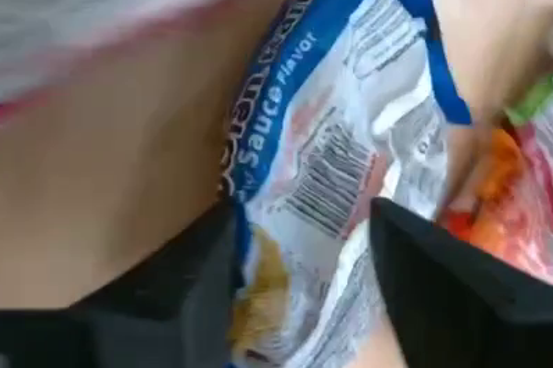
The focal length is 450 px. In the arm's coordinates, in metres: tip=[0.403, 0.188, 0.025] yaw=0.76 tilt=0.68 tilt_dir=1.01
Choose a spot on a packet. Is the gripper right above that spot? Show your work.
Packet: pixel (348, 102)
Where the gripper would land: (310, 213)
Offset right in the image ≈ 0.010 m
Offset up in the image ≈ 0.026 m
Image right, in the arm's axes = (cos(yaw), sin(yaw)) = (cos(0.76), sin(0.76)) = (0.725, 0.689)
Image up, in the arm's axes = (-sin(yaw), cos(yaw)) = (-0.689, 0.725)
Move = offset right · image right + offset up · image up = 0.010 · (0.725, 0.689) + 0.026 · (-0.689, 0.725) = (-0.011, 0.026) m
Goal = tip + move = (0.403, 0.188) + (-0.011, 0.026) = (0.392, 0.214) m
Distance to move = √((-0.011)² + 0.026²) = 0.028 m
Lined up (within 0.02 m)? 0.028 ≥ 0.02, so no
